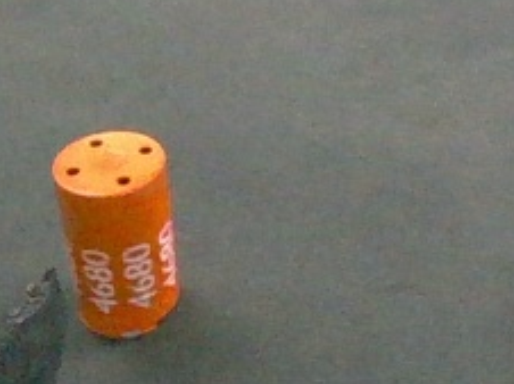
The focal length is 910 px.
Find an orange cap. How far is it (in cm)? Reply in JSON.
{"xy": [110, 176], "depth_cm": 36.7}
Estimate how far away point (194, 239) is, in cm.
45.6
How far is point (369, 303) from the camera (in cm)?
42.1
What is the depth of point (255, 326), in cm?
40.7
